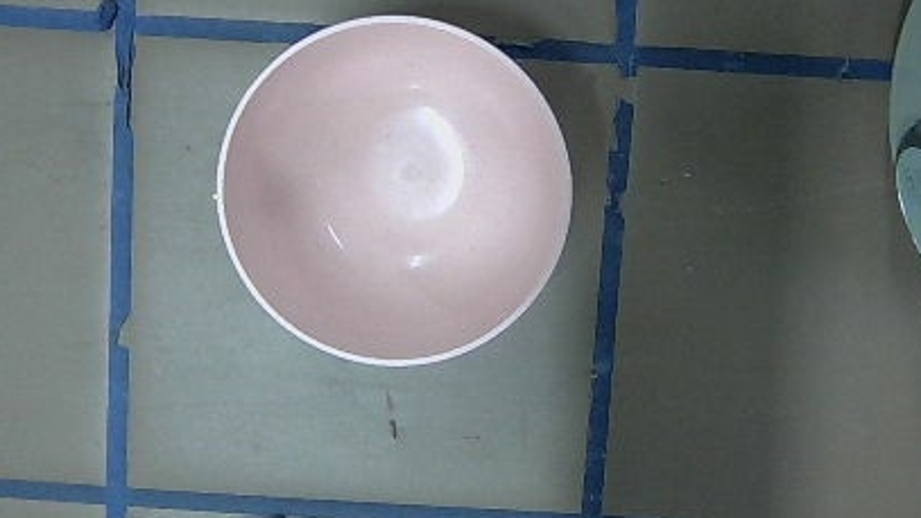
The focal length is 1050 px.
Please work out how wide the bowl near (x=392, y=195) is.
15.1cm
Give the depth of the bowl near (x=392, y=195) relative to the camera.
50.3cm
